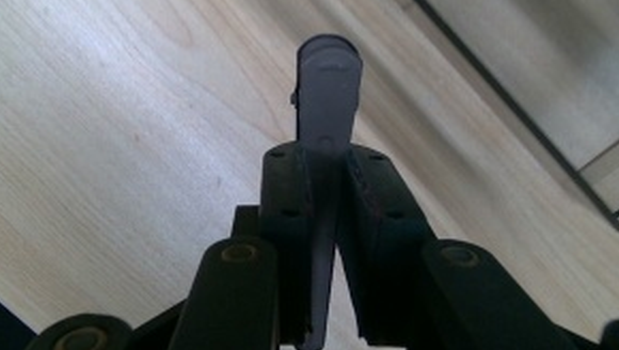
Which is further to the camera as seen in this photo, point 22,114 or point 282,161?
point 22,114

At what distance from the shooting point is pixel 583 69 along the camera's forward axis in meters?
0.167

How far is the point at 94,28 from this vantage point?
0.163 meters

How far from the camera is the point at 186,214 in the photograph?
0.179m

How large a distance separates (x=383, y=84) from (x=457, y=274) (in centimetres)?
11.0

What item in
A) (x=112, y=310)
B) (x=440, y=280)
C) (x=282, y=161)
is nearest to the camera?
(x=440, y=280)

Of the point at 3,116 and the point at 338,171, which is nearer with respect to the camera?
the point at 338,171

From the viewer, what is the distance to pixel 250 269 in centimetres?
6.8

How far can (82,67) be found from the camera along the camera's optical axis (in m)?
0.166

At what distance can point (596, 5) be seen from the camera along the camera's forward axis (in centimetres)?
16.2

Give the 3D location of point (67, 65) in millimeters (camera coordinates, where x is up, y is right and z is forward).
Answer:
(41, -90, 166)

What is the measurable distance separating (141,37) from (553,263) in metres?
0.177

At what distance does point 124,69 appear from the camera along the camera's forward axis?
6.55 inches

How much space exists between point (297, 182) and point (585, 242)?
146 millimetres

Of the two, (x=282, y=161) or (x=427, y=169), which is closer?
(x=282, y=161)

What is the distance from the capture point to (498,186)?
0.580 ft

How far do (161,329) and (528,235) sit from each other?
0.156m

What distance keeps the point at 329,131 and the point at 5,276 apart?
0.544 ft

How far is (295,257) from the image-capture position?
0.077 metres

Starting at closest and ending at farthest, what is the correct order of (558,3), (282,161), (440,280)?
(440,280)
(282,161)
(558,3)

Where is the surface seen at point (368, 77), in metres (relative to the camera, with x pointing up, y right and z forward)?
(0.035, 0.021, 0.168)

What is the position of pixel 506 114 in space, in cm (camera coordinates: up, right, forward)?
(2.2, 7.1, 17.1)

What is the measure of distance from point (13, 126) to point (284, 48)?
0.354ft
